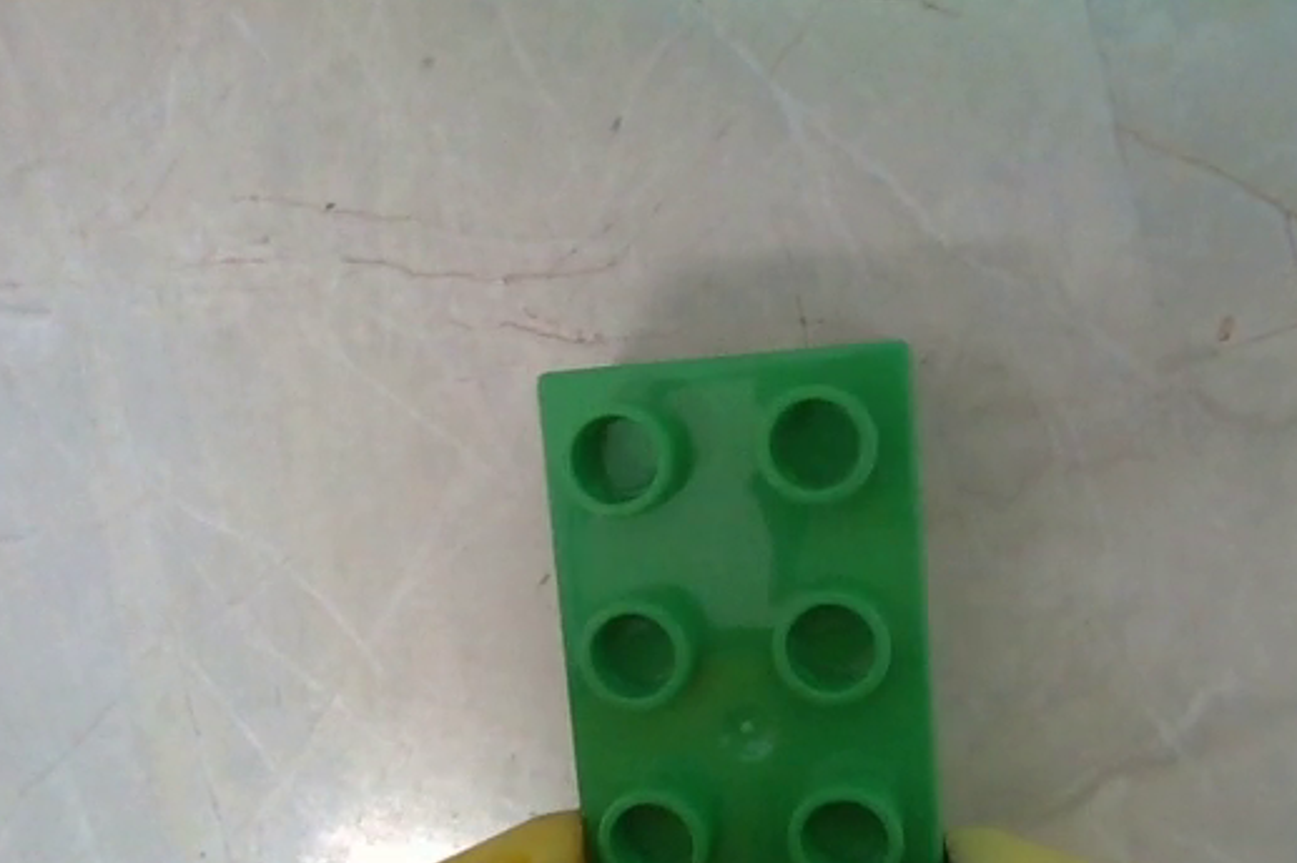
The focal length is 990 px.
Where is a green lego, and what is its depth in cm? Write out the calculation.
Pixel: (731, 492)
Edge pixels: (576, 733), (929, 708)
Size in the image = sqrt((929 - 576)^2 + (733 - 708)^2) = 354 px
Actual size: about 2.9 cm
Depth = focal length * actual size / size in the image = 990 * 2.9 / 354 = 8.1 cm
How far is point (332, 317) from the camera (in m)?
0.11
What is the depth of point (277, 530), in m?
0.11
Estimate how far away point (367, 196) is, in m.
0.10
